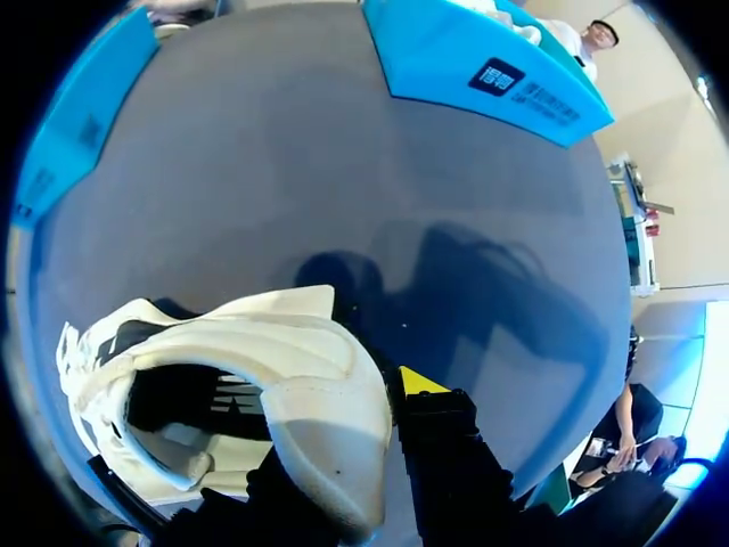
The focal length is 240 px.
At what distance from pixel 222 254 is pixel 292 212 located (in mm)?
68

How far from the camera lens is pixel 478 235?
0.229 metres

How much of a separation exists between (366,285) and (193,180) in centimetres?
19.1

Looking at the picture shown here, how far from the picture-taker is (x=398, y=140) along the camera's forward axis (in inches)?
8.31

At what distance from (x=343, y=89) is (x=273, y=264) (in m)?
0.202

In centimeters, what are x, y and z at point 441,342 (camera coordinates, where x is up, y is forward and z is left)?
(-5.7, 21.2, -5.6)

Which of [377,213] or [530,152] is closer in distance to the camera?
[377,213]

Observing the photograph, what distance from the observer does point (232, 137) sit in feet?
0.549

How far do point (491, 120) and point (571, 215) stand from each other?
19.9cm

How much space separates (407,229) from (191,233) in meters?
0.193

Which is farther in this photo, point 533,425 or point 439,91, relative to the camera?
point 533,425

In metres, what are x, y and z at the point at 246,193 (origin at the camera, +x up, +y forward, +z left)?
(0.074, 0.172, 0.114)

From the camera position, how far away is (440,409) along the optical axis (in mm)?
79

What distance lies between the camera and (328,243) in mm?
189

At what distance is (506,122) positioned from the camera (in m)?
0.259

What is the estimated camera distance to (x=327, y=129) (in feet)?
0.632

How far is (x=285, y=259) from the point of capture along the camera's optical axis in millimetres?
179

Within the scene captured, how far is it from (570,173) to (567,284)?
21.5 cm

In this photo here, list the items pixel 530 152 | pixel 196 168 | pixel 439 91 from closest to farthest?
pixel 196 168
pixel 439 91
pixel 530 152

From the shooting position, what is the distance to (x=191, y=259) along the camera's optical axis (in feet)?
0.512

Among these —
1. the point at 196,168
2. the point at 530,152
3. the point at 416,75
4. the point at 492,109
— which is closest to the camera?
the point at 196,168

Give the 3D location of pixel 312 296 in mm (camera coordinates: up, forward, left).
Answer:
(-8, 116, 34)

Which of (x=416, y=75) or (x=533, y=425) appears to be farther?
(x=533, y=425)
